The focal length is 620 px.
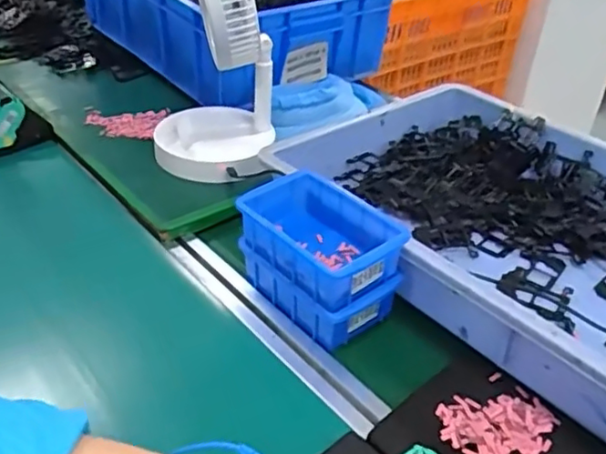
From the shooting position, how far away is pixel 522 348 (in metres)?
0.533

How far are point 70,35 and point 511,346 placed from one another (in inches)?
38.11

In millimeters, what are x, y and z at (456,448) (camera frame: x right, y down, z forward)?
(116, 168, 491)

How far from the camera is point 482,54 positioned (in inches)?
59.10

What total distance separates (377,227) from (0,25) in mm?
951

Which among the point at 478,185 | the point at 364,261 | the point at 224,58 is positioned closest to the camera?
the point at 364,261

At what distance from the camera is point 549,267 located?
0.675m

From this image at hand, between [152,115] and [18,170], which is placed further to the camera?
[152,115]

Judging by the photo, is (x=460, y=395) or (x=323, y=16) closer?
(x=460, y=395)

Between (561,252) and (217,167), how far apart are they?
15.72 inches

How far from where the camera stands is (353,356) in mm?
594

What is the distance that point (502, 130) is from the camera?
31.79 inches

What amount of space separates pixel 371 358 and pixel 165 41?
62.5cm

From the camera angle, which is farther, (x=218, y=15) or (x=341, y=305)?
(x=218, y=15)

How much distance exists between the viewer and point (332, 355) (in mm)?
582

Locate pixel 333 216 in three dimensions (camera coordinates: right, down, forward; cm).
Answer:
(3.0, -1.0, 61.4)

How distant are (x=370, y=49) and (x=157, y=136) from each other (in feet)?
1.269

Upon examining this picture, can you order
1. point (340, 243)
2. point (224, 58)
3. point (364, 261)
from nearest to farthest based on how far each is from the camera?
point (364, 261) → point (340, 243) → point (224, 58)

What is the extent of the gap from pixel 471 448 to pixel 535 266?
25.3 centimetres

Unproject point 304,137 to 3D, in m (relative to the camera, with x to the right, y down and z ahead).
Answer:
(0.002, -0.107, 0.742)

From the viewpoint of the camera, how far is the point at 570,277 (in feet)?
2.136

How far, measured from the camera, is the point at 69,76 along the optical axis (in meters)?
1.017

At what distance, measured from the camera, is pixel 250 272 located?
0.641 m
